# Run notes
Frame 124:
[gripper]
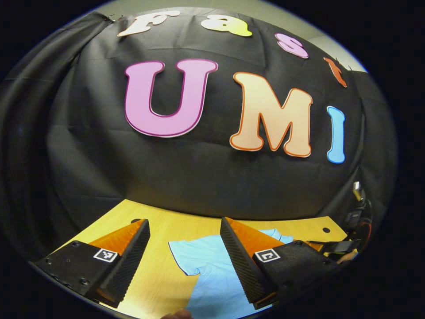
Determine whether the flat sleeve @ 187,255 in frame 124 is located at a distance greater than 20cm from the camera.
yes
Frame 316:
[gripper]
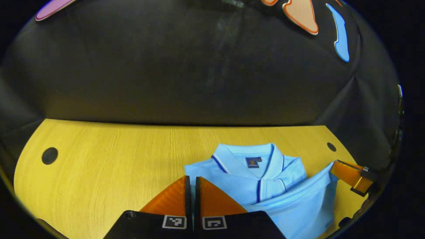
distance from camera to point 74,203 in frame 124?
38.1cm
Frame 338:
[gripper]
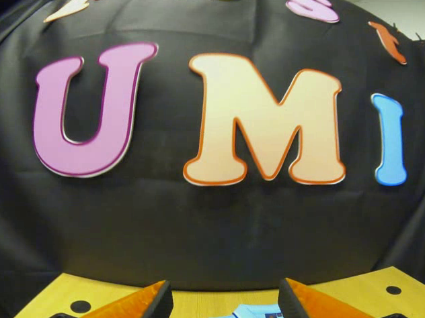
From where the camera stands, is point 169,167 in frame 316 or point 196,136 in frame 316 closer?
point 169,167 in frame 316
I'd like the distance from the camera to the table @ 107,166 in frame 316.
17.3cm
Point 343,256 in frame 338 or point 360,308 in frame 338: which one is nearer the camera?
point 360,308 in frame 338
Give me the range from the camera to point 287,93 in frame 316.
30.8cm
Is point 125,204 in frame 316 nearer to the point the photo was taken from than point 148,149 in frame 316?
yes
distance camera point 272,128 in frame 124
43.0cm
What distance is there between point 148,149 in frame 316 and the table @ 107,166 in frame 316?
8.3cm
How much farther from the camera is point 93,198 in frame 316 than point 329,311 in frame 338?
4.3cm
